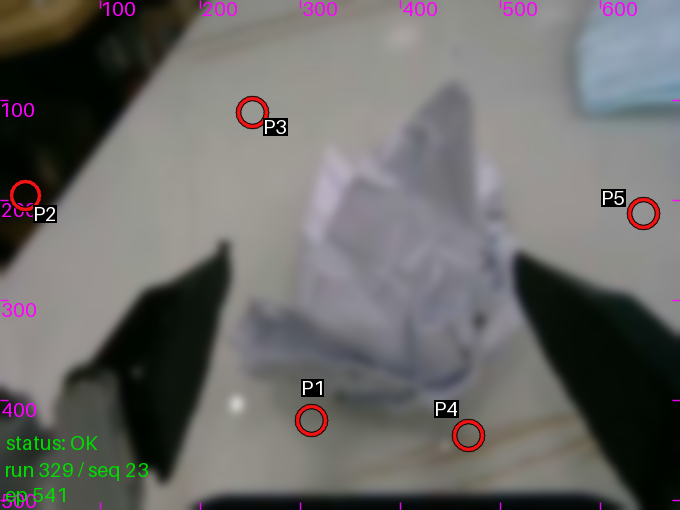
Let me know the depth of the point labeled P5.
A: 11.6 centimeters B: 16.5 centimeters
B
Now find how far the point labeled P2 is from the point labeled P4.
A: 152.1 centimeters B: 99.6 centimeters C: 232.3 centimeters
C
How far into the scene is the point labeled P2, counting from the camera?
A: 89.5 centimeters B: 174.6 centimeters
B
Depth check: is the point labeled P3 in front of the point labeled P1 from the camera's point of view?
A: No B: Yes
A
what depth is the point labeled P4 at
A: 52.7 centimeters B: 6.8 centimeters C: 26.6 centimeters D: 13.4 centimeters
D
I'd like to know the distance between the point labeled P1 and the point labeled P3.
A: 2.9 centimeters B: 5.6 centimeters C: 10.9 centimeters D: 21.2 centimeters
D
